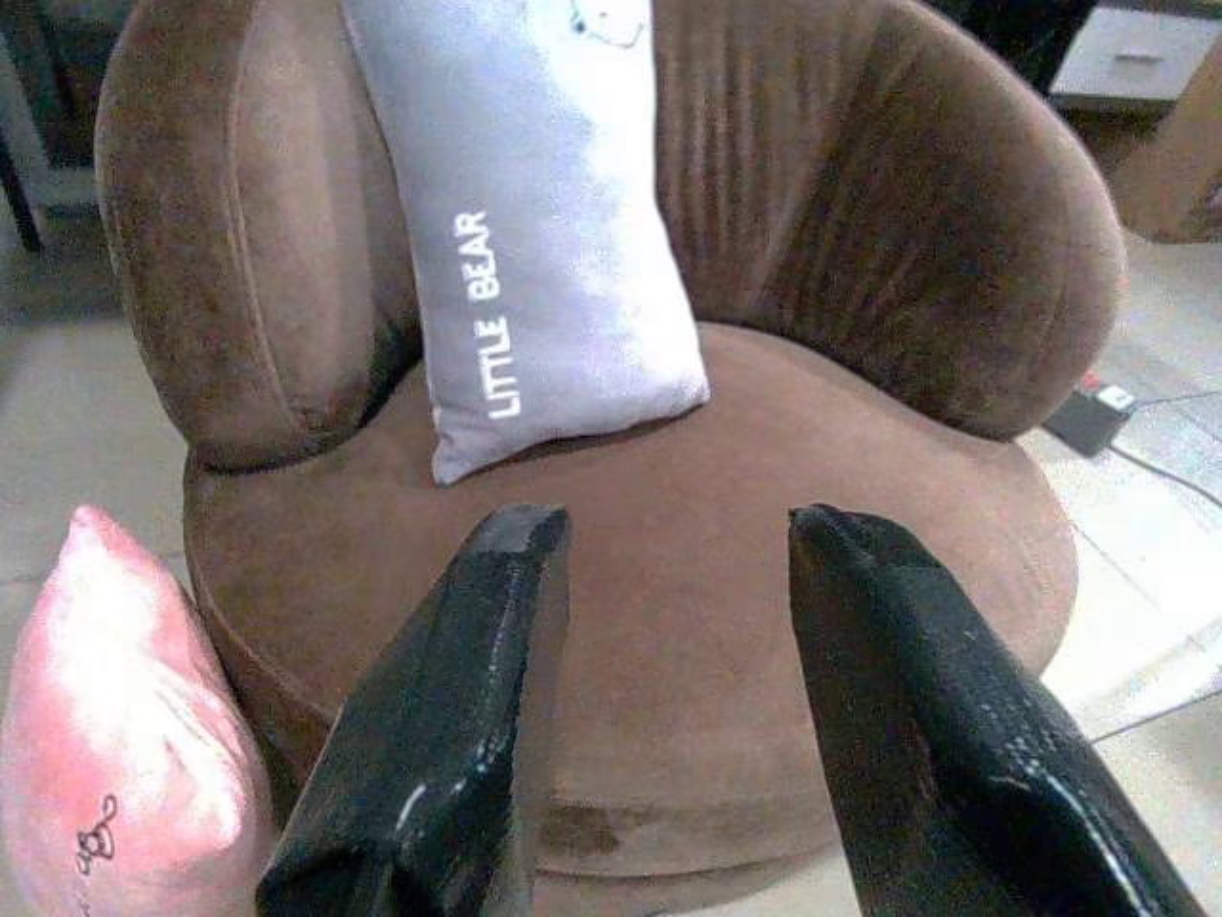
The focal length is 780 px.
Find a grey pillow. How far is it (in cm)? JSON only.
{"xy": [516, 213], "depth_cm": 56.1}
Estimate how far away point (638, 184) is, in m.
0.617
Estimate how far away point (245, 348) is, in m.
0.528
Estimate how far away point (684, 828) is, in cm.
52.9
